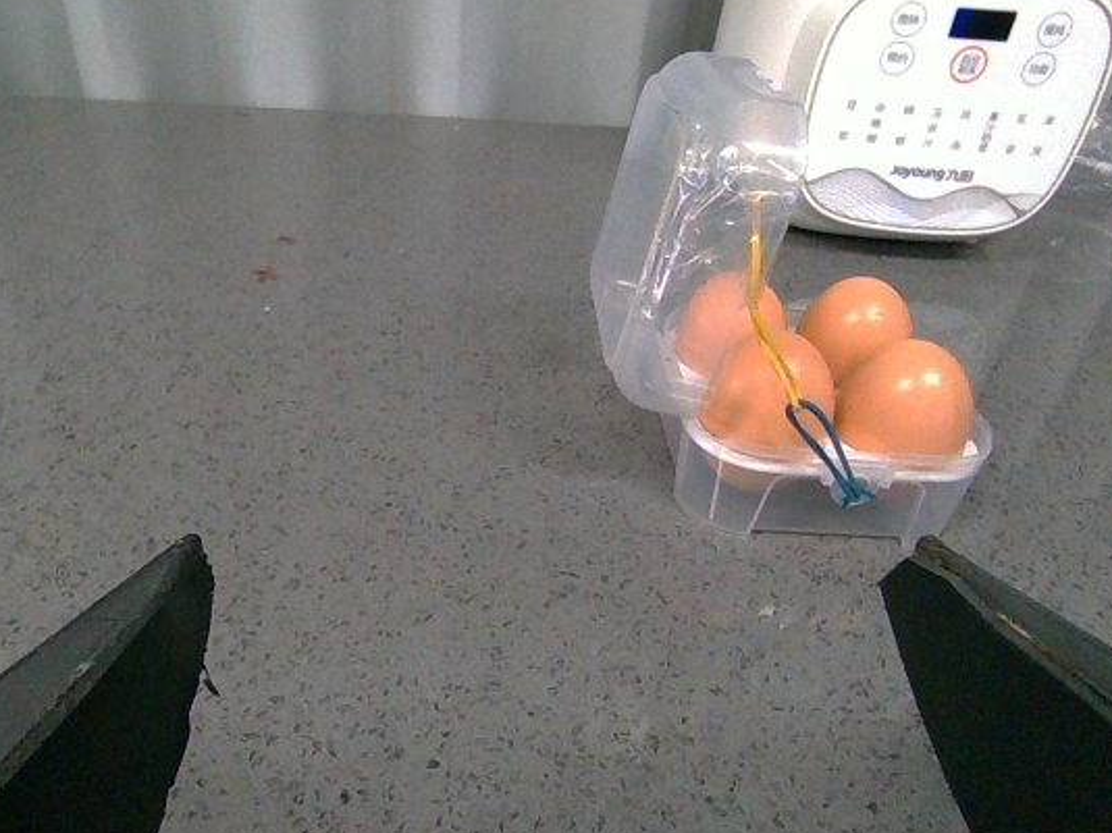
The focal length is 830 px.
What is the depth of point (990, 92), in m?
0.440
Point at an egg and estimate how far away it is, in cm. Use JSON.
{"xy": [907, 401], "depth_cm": 25.4}
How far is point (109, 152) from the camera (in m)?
0.616
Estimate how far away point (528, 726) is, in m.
0.208
